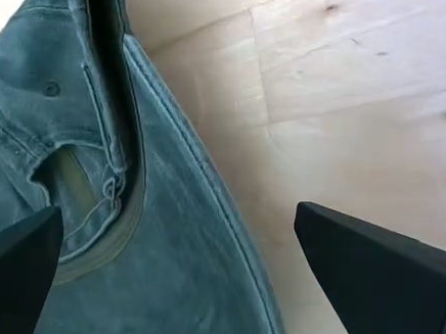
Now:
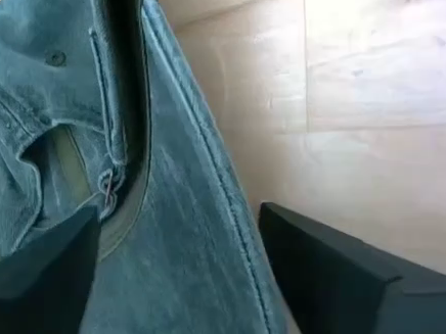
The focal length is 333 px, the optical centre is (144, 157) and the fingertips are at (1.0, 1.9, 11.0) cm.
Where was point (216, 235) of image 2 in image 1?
[206, 215]
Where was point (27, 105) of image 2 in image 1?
[31, 133]
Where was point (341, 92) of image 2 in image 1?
[290, 89]
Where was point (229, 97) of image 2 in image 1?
[204, 103]
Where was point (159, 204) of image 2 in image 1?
[157, 200]
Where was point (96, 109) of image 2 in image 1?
[93, 128]
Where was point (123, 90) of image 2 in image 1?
[115, 110]
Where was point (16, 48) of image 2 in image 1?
[15, 84]
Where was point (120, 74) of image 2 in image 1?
[110, 97]
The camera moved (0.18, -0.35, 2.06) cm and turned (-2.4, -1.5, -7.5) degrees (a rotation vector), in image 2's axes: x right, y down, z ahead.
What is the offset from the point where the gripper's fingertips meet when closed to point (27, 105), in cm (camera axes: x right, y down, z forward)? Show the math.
Same point in image 1: (31, 133)
Lens distortion: small
With the camera's turn undone = (31, 133) rotated by (2.4, 1.5, 7.5) degrees = (45, 105)
Shift in x = 45 - 27 = 18 px
Pixels from centre = 45 - 144 = -99 px
Depth = (focal length · move right - pixels from centre · move ahead) / shift = (333 · 0.18 - (-99) · 2.06) / 18 = (59.94 - (-203.94)) / 18 = 263.88 / 18 = 14.7 cm
Right of the camera = (x - centre x) · depth / focal length = (27 - 144) · 14.7 / 333 = -5.2 cm
Down from the camera = (y - centre y) · depth / focal length = (105 - 157) · 14.7 / 333 = -2.3 cm
From the fingertips = (right, down, depth) - fingertips = (-5.2, -2.3, 14.7) - (1.0, 1.9, 11.0) = (-6.2, -4.2, 3.7) cm
Between the fingers? no
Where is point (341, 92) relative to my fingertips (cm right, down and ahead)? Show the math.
Same point in image 1: (290, 89)
Lens distortion: small
With the camera's turn undone = (290, 89) rotated by (2.4, 1.5, 7.5) degrees = (311, 94)
Shift in x = 311 - 341 = -30 px
Pixels from centre = 311 - 144 = 167 px
Depth = (focal length · move right - pixels from centre · move ahead) / shift = (333 · 0.18 - 167 · 2.06) / (-30) = (59.94 - 344.02) / (-30) = -284.08 / (-30) = 9.5 cm
Right of the camera = (x - centre x) · depth / focal length = (341 - 144) · 9.5 / 333 = 5.6 cm
Down from the camera = (y - centre y) · depth / focal length = (92 - 157) · 9.5 / 333 = -1.9 cm
From the fingertips = (right, down, depth) - fingertips = (5.6, -1.9, 9.5) - (1.0, 1.9, 11.0) = (4.6, -3.8, -1.5) cm
Between the fingers? no
